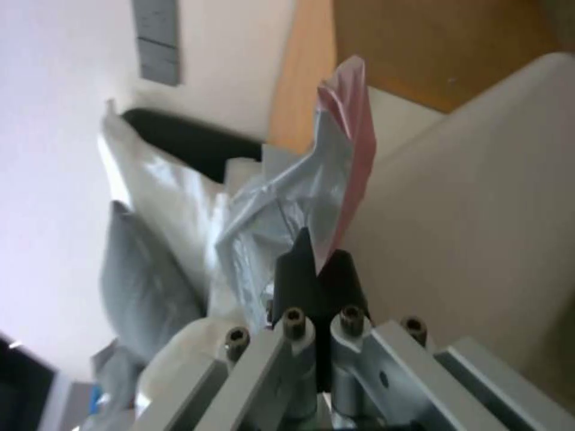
Do you think the spot at pixel (326, 57) or the spot at pixel (148, 217) is closer to the camera? Answer: the spot at pixel (326, 57)
How far is the spot at pixel (171, 315) from where the picture was taken? Answer: 26.0 inches
Depth estimate for the spot at pixel (199, 209), please. Answer: 29.1 inches
Is the spot at pixel (147, 266) at less than 21 inches from the camera? Yes or no? Answer: no
